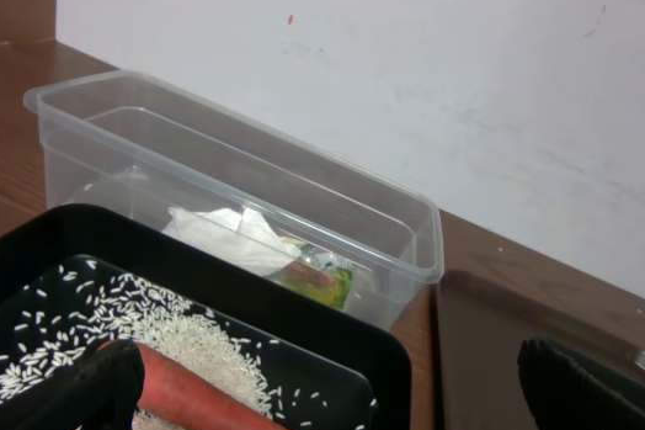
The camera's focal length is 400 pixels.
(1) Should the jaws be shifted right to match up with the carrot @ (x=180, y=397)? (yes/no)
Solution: no
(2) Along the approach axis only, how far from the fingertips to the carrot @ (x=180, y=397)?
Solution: approximately 0.078 metres
